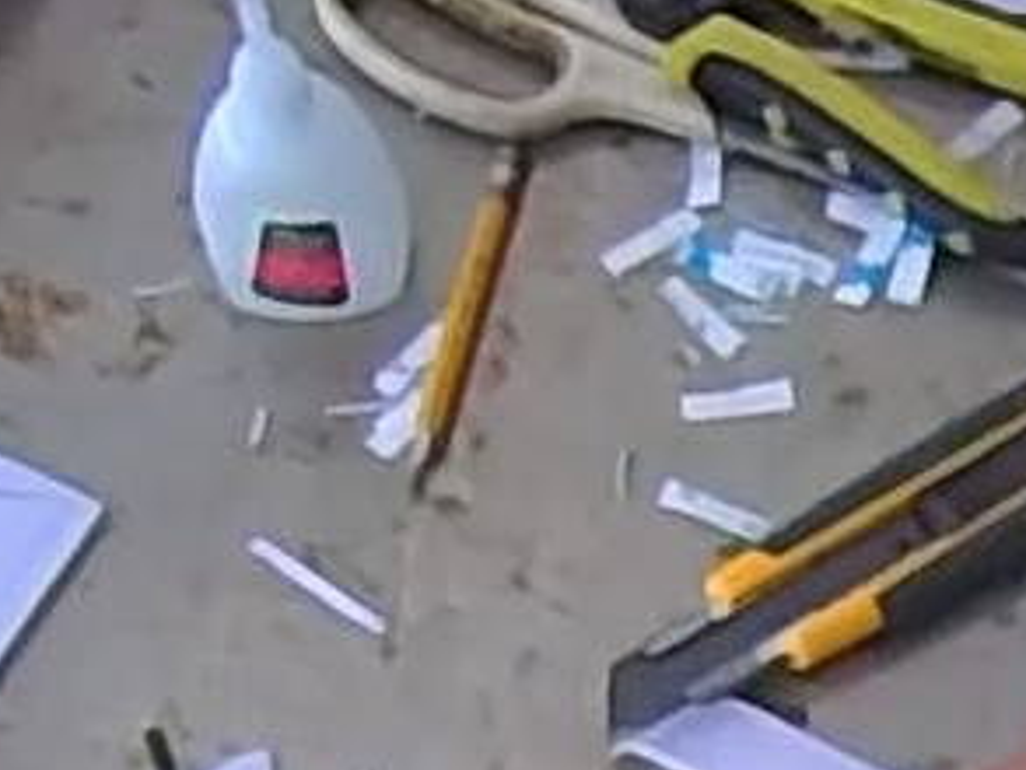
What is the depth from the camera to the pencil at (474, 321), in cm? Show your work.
Edge pixels: (516, 149), (414, 495)
Real size parallel to the image plane ≈ 8.1 cm
Size in the image = √((516 - 414)² + (495 - 149)²) = 361 px
Focal length ≈ 2510 px
Depth = focal length · real size / size in the image = 2510 · 8.1 / 361 = 56.3 cm
